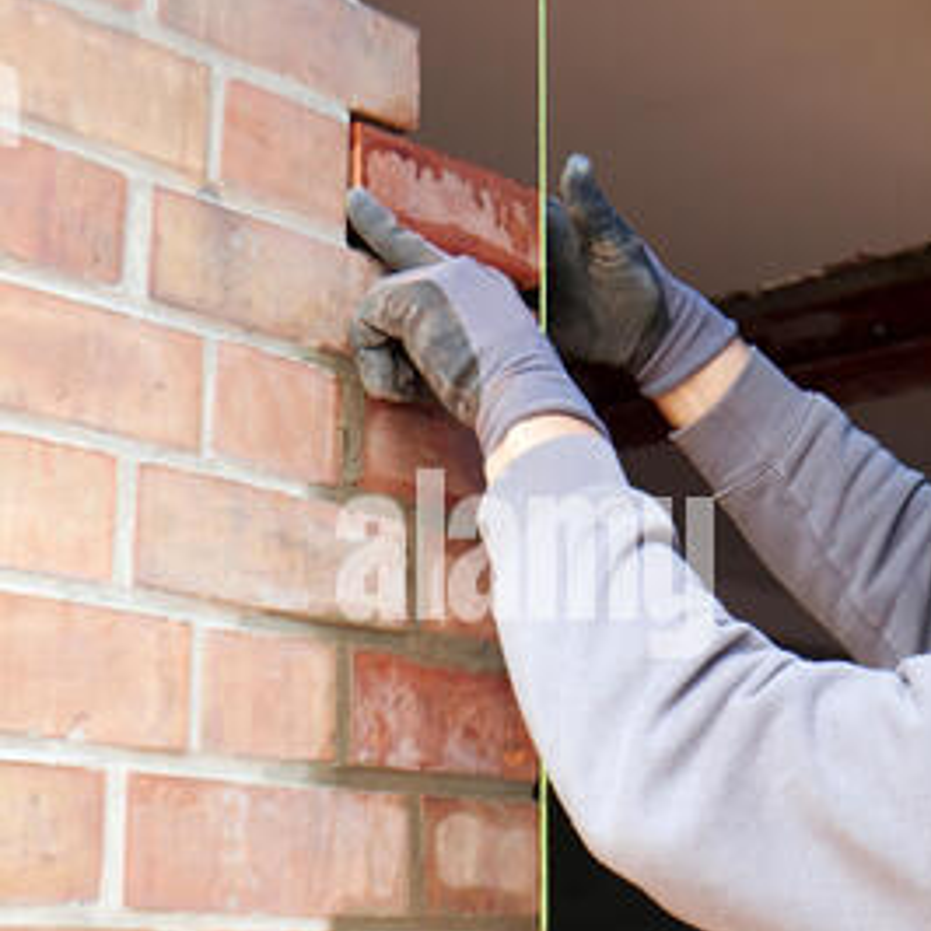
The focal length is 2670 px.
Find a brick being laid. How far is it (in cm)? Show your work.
Location: (449, 201)
Endpoints: (351, 141), (537, 253)
Span in the image = √((537 − 351)² + (253 − 141)²) = 217 px
Real span ≈ 16.0 cm
Depth = focal length × real span / span in the image = 2670 × 16.0 / 217 = 196.9 cm
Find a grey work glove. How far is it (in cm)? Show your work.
Location: (453, 334)
Endpoints: (348, 211), (600, 428)
Span in the image = √((600 − 348)² + (428 − 211)²) = 333 px
Real span ≈ 22.7 cm
Depth = focal length × real span / span in the image = 2670 × 22.7 / 333 = 182.0 cm
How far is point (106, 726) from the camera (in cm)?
168.1
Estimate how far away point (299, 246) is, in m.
1.840
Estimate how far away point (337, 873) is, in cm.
179.8
